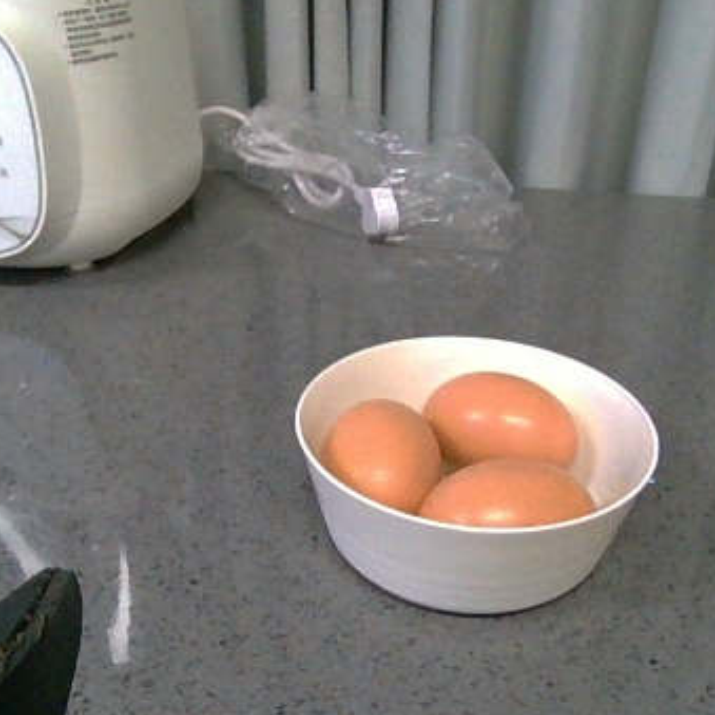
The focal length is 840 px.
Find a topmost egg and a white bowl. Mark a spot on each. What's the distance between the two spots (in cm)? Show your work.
Topmost egg: pixel (490, 414), depth ≈ 29.3 cm
White bowl: pixel (456, 568), depth ≈ 23.9 cm
Offset in the image plane ≈ 4.8 cm
Depth offset = 29.3 − 23.9 = 5.4 cm
Straight-line distance = √(offset in the image plane² + depth offset²) = √(4.8² + 5.4²) = 7.2 cm
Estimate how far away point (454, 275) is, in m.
0.506
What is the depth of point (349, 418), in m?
0.287
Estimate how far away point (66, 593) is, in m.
0.096
